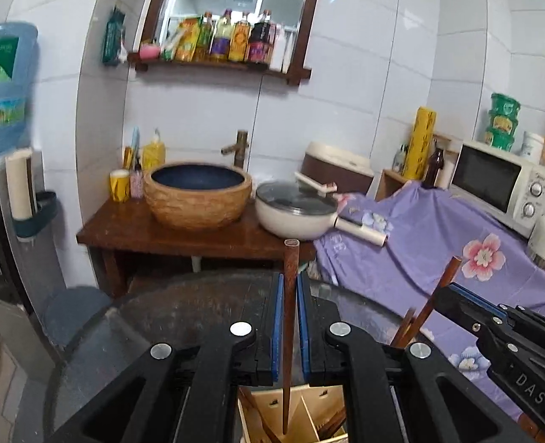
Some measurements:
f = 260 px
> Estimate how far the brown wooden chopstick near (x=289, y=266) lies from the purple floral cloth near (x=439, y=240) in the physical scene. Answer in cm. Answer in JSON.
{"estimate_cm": 91.1}
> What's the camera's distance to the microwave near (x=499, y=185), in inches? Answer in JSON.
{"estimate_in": 25.9}
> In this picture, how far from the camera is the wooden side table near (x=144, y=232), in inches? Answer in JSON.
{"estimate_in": 29.7}
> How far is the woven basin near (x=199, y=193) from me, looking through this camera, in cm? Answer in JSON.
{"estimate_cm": 72.1}
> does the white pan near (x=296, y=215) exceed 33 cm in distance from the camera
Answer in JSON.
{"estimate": true}
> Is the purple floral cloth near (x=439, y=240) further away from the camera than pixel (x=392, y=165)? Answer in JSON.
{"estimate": false}
